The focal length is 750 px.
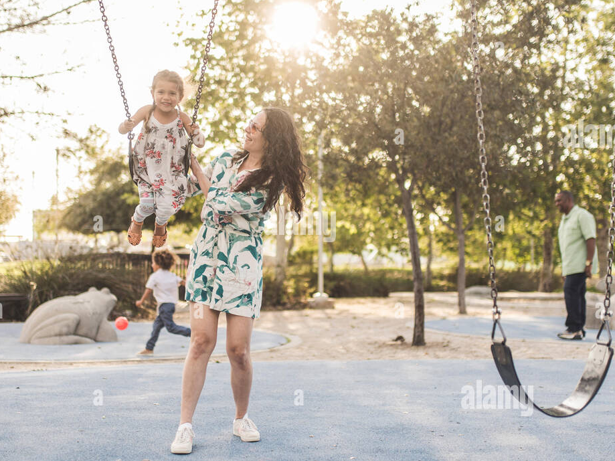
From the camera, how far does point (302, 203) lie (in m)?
4.71

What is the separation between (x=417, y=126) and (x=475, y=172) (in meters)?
2.21

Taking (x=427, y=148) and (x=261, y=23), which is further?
(x=261, y=23)

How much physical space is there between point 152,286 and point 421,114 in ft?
15.5

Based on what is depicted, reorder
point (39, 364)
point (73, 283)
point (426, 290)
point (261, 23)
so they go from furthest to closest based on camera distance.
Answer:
point (426, 290) → point (261, 23) → point (73, 283) → point (39, 364)

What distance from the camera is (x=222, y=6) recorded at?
21.9 metres

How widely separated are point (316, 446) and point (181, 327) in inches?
250

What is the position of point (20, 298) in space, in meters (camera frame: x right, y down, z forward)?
(-6.01, 1.42, 15.52)

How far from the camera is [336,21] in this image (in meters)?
11.8

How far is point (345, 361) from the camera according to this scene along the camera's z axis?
30.4 feet

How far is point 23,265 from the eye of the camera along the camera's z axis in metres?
16.7

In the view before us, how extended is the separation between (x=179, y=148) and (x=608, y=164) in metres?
23.0

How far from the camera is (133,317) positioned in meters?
16.3

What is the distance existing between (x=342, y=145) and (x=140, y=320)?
683 centimetres

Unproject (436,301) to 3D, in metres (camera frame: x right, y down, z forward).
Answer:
(4.43, 2.44, 25.59)

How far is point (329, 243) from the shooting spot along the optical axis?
111ft

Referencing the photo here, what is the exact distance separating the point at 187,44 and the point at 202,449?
19.6 m

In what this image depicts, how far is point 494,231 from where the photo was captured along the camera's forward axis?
26710mm

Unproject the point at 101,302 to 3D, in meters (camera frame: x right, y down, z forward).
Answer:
(-3.37, 1.18, 12.14)

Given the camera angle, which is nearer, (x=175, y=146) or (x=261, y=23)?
(x=175, y=146)

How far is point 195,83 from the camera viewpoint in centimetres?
508

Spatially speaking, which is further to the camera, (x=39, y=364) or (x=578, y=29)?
(x=578, y=29)

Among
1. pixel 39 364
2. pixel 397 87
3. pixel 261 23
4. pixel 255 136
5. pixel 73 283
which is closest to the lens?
pixel 255 136
